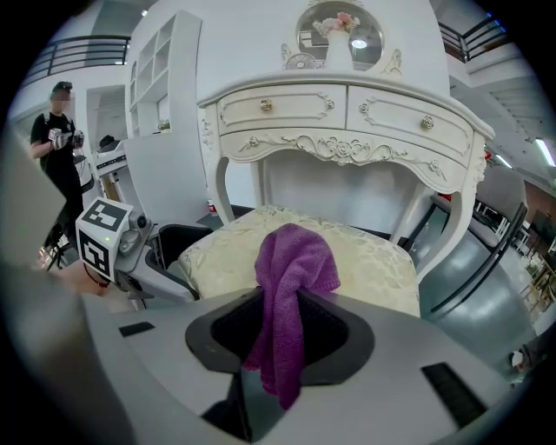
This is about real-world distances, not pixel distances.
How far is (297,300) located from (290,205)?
2.772 ft

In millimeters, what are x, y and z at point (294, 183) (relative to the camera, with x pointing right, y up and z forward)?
(90, 257, 830)

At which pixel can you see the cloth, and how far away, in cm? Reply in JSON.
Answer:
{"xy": [291, 261], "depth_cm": 11.7}

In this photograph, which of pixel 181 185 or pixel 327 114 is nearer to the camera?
pixel 327 114

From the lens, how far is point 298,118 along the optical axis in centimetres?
29.1

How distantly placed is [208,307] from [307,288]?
76mm

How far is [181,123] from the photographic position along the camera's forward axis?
0.691 meters

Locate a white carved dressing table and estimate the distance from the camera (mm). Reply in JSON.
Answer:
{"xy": [348, 112], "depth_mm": 246}

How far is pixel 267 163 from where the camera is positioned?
0.821m

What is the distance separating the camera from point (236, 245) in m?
0.187

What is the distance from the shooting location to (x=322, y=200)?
2.679 ft

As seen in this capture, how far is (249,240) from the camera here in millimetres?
197

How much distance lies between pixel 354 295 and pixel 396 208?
847 millimetres

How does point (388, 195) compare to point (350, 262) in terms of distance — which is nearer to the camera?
point (350, 262)

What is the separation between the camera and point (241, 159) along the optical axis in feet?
1.266

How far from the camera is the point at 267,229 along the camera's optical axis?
0.221 meters

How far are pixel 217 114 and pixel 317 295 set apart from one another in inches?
22.04

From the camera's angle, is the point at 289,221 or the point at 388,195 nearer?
the point at 289,221

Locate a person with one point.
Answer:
(61, 165)

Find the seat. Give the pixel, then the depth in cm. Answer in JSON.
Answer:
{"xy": [373, 264], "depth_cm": 15.1}

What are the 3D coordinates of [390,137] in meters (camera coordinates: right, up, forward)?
(0.273, 0.212, 0.232)
